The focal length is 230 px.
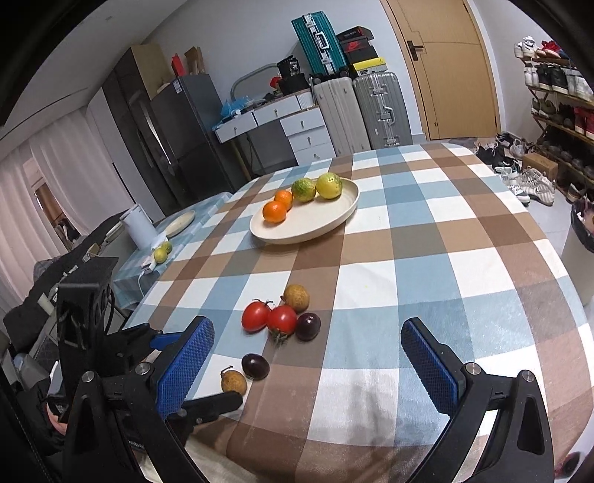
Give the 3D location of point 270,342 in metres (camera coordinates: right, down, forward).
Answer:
(-0.037, 0.085, 0.215)

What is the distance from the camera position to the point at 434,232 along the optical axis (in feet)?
0.830

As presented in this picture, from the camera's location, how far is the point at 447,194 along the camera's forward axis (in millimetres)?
302

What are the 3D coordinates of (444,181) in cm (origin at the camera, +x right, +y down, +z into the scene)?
(24.4, -13.5, 33.5)

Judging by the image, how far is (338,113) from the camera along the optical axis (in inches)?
57.63

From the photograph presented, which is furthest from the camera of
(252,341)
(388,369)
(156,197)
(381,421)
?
(156,197)

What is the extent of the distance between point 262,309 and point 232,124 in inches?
75.97

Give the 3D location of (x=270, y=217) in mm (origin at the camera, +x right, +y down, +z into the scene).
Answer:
(-62, -66, 379)

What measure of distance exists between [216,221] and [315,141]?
4.739 ft

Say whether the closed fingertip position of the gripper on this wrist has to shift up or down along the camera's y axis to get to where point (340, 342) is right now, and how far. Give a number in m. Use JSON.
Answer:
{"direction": "down", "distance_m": 0.039}

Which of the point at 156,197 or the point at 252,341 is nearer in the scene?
the point at 252,341

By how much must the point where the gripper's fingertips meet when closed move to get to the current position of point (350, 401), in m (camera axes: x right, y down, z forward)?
(0.032, 0.073, 0.017)

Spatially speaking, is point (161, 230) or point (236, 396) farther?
point (161, 230)

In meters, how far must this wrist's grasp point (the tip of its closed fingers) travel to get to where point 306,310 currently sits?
0.105

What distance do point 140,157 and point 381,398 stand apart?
10.218 feet

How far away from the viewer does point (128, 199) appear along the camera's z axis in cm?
245.0

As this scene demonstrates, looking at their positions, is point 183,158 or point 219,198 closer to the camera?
point 219,198

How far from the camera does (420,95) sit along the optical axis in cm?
152.6

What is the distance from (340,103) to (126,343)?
179.9cm

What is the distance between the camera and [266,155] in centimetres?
219.3

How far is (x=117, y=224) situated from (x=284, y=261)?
1336 millimetres

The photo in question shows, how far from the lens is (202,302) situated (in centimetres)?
30.4

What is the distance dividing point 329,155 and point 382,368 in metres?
1.828

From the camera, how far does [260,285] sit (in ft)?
0.949

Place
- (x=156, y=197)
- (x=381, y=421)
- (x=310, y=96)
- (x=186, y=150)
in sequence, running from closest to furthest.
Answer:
(x=381, y=421)
(x=310, y=96)
(x=186, y=150)
(x=156, y=197)

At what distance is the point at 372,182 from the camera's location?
1.346ft

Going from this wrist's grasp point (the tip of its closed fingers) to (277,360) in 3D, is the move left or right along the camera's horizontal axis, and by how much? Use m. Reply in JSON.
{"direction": "left", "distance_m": 0.029}
